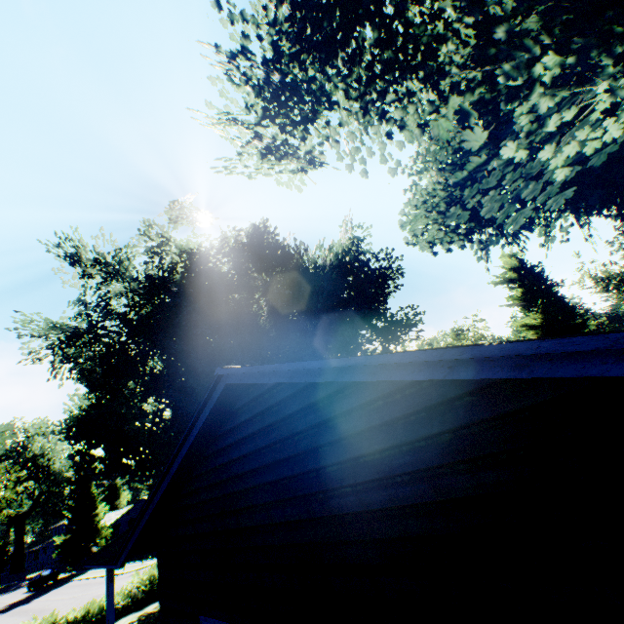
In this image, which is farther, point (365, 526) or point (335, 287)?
point (335, 287)

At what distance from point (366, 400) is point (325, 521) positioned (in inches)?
57.9

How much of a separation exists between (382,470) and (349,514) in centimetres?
68

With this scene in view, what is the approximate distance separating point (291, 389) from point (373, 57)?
8408mm

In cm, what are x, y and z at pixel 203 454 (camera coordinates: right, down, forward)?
(-195, 257, 561)

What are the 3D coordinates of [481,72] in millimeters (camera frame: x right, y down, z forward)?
(5519, -7810, 10180)

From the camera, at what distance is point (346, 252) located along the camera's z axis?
2262cm

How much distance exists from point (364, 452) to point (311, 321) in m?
21.8

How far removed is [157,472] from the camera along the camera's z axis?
59.1 ft

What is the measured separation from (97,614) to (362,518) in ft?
72.9

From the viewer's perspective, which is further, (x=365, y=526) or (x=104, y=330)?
(x=104, y=330)

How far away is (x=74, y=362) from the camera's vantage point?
18.5 meters

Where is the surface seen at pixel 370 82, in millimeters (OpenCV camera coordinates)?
(1647, -6520, 8859)

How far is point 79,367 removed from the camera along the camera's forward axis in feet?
54.5

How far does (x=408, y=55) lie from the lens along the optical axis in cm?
747

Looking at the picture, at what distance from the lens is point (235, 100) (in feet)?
33.7

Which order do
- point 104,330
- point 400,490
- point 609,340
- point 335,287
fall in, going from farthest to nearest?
point 335,287 > point 104,330 > point 400,490 > point 609,340

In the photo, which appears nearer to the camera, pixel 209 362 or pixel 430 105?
pixel 430 105

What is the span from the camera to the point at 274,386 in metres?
4.31

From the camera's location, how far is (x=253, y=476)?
4.46 meters

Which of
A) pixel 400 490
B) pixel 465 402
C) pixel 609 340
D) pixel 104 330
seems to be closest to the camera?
pixel 609 340

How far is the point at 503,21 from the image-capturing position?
487cm

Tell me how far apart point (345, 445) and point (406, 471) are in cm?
71
